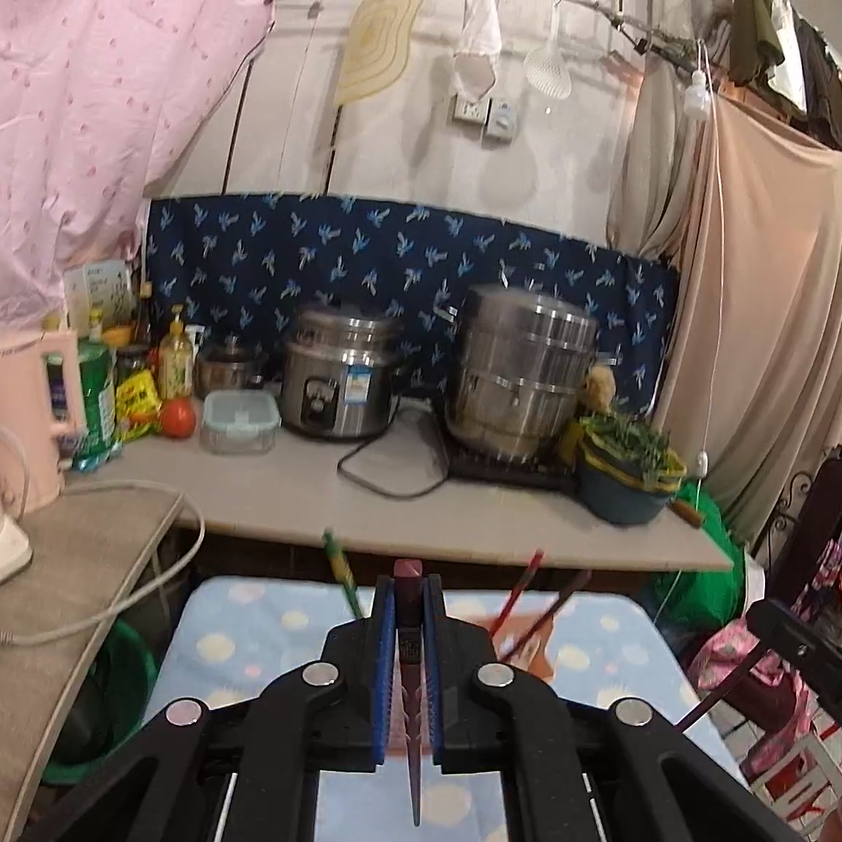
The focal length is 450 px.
<question>After rotating the photo 90 degrees counterclockwise, is the pink kettle lower or higher than the rice cooker? Return JSON.</question>
<answer>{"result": "lower"}</answer>
<question>If a divider is placed between the rice cooker and the pink kettle, on which side of it in the image does the rice cooker end up, right or left? Return JSON.</question>
<answer>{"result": "right"}</answer>
<question>Suppose the green basin at [117, 683] gets bumped leftward in the photo. Does that move it toward the centre? Return JSON.</question>
<answer>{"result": "no"}</answer>
<question>If the camera's view of one object were obstructed by the other after lining them up, which would be getting obstructed, the rice cooker or the pink kettle? Return JSON.</question>
<answer>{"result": "the rice cooker"}</answer>
